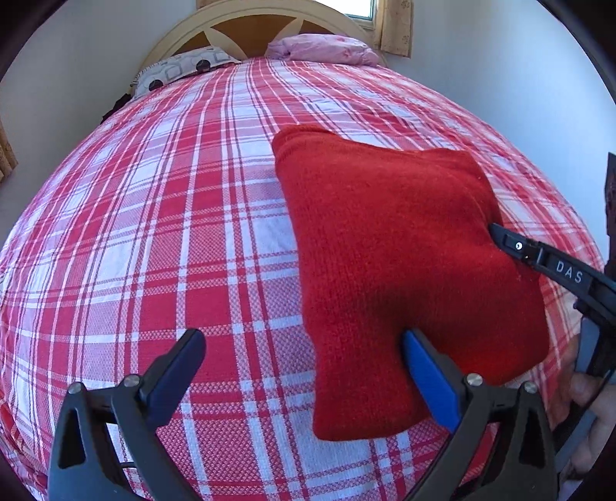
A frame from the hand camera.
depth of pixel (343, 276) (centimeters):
10.6
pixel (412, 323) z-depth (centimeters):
10.5
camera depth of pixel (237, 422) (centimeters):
11.2
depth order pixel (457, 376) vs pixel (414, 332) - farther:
pixel (414, 332)
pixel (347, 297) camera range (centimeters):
10.2
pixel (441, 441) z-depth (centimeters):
9.9
